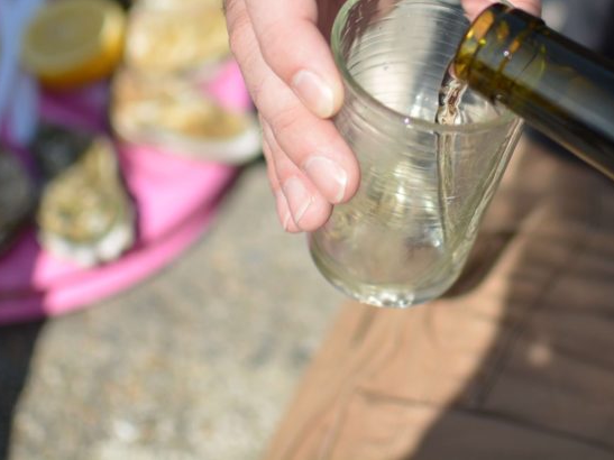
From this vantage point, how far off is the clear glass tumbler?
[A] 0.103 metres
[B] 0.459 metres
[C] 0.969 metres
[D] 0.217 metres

[B]

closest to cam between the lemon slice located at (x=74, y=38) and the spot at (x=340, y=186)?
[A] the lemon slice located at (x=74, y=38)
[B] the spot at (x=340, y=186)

[B]

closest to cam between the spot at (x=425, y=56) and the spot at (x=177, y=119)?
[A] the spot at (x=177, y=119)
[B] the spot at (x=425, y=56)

[B]

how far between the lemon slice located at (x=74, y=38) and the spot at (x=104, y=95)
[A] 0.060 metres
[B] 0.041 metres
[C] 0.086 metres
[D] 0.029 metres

[B]

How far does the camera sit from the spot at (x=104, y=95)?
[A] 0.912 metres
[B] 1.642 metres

[A]

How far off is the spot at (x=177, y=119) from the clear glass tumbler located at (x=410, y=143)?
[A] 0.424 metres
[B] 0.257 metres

[A]

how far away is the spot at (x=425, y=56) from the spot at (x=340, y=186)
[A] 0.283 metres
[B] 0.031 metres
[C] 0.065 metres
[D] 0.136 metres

[C]

